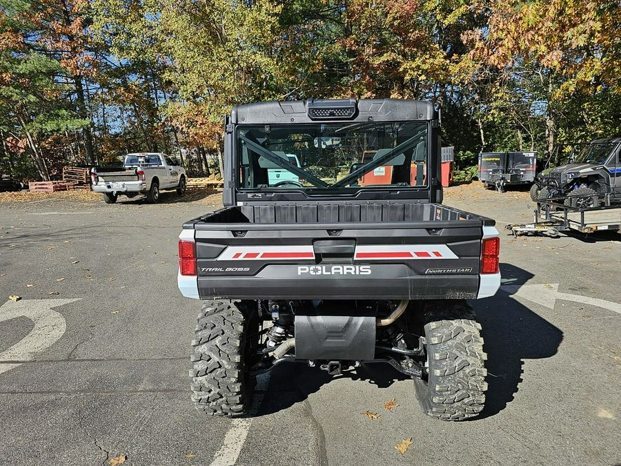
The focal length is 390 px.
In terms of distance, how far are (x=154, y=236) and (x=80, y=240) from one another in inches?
64.7

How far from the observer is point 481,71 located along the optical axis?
62.4ft

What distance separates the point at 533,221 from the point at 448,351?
10034 millimetres

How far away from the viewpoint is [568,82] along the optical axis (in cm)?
1162

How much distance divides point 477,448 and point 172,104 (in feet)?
59.0

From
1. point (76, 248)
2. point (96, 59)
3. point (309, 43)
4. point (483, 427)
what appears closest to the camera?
point (483, 427)

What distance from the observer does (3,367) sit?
3660 millimetres

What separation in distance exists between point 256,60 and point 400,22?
7.75 m

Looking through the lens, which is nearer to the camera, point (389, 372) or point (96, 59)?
point (389, 372)

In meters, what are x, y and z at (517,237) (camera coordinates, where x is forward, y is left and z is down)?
(9.16, -4.80, 0.10)

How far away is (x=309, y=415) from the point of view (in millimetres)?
2910

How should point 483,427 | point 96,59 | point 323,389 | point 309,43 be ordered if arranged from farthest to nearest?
point 96,59
point 309,43
point 323,389
point 483,427

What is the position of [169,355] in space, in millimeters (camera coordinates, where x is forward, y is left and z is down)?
(3865, 1384, 1204)

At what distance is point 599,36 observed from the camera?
8.77 meters

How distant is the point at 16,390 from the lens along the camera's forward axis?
10.8 ft

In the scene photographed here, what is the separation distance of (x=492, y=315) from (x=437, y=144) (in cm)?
223

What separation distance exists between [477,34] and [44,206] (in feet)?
60.4

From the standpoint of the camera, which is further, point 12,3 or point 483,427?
point 12,3

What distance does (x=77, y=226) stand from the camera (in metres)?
11.1

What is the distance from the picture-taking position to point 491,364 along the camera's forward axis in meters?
3.57

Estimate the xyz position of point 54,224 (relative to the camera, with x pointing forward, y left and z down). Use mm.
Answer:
(11617, 7555, -264)

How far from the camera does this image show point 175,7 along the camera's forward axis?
47.8 ft

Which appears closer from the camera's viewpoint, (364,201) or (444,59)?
(364,201)
